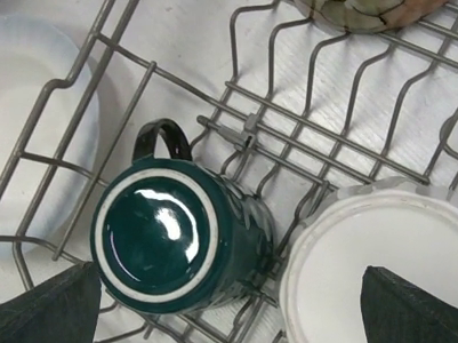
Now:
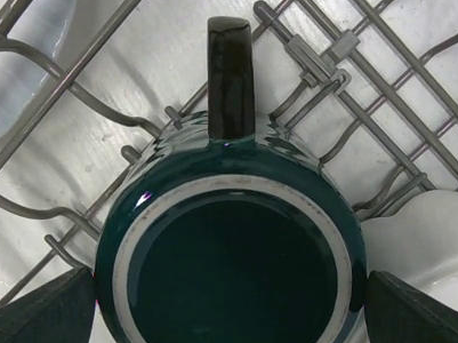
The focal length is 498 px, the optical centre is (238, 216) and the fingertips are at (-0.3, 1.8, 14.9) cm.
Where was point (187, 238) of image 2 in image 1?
[132, 206]
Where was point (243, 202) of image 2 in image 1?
[157, 182]
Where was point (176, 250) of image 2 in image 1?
[122, 212]
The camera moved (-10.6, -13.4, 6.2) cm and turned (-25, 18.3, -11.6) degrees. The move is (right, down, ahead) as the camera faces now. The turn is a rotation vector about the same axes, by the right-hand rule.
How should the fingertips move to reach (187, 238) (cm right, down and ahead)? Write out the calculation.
Same point in image 1: (132, 206)
Lens distortion: small
With the camera's turn undone = (132, 206) rotated by (25, -18.3, 11.6) degrees = (-52, -97)
Disparity in y = -97 - 238 = -335 px
Pixels from centre = -97 - 216 = -313 px
Depth = (focal length · move down - pixels from centre · move ahead) / disparity = (498 · (-13.4) - (-313) · 6.2) / (-335) = (-6673.2 - (-1940.6)) / (-335) = -4732.6 / (-335) = 14.1 cm
Right of the camera = (x - centre x) · depth / focal length = (187 - 238) · 14.1 / 498 = -1.4 cm
Down from the camera = (y - centre y) · depth / focal length = (238 - 216) · 14.1 / 498 = 0.6 cm
From the fingertips = (right, down, depth) - fingertips = (-1.4, 0.6, 14.1) - (-0.3, 1.8, 14.9) = (-1.1, -1.2, -0.8) cm
Is that point where the fingertips would close? maybe
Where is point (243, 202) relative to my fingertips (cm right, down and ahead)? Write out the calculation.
Same point in image 1: (157, 182)
Lens distortion: small
With the camera's turn undone = (157, 182) rotated by (25, -18.3, 11.6) degrees = (-14, -121)
Disparity in y = -121 - 202 = -323 px
Pixels from centre = -121 - 216 = -337 px
Depth = (focal length · move down - pixels from centre · move ahead) / disparity = (498 · (-13.4) - (-337) · 6.2) / (-323) = (-6673.2 - (-2089.4)) / (-323) = -4583.8 / (-323) = 14.2 cm
Right of the camera = (x - centre x) · depth / focal length = (243 - 238) · 14.2 / 498 = 0.1 cm
Down from the camera = (y - centre y) · depth / focal length = (202 - 216) · 14.2 / 498 = -0.4 cm
From the fingertips = (right, down, depth) - fingertips = (0.1, -0.4, 14.2) - (-0.3, 1.8, 14.9) = (0.4, -2.2, -0.7) cm
Is that point where the fingertips would close? no
